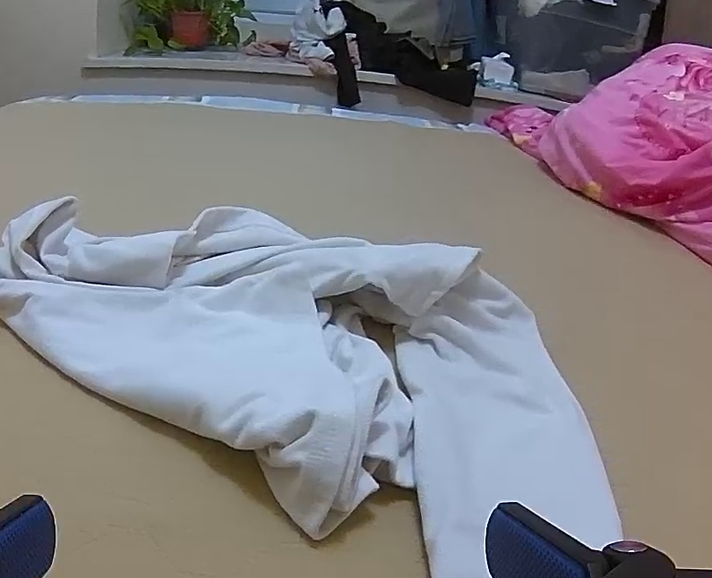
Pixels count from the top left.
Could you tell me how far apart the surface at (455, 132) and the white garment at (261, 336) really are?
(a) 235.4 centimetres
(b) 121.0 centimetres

(b)

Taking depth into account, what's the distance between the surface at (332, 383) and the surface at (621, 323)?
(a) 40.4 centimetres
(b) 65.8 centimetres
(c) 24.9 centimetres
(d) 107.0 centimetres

(a)

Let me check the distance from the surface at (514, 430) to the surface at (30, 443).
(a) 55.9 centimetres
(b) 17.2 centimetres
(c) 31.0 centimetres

(c)

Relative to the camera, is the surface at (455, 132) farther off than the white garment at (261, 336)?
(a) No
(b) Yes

(b)

